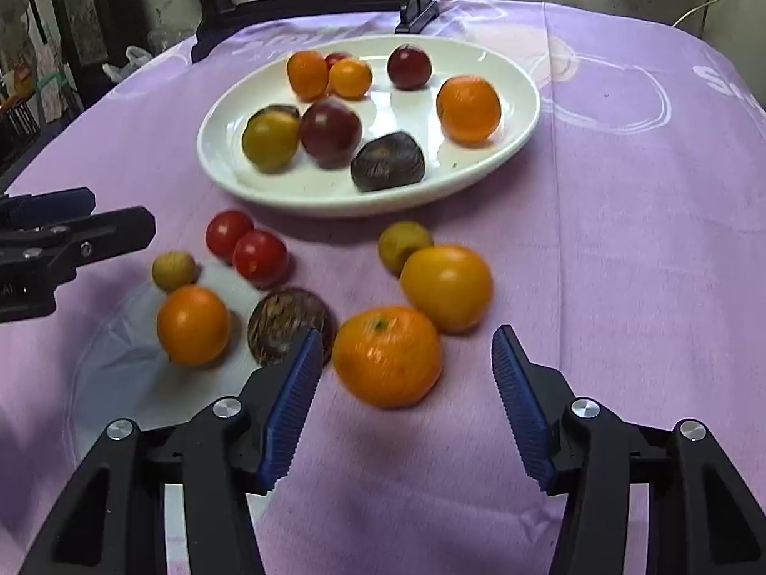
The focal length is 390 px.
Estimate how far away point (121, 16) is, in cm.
104.2
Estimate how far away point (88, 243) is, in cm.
10.6
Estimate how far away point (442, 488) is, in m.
0.12
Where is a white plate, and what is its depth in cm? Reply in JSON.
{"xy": [468, 180], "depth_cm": 19.6}
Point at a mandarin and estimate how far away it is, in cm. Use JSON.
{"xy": [387, 356], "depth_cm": 13.5}
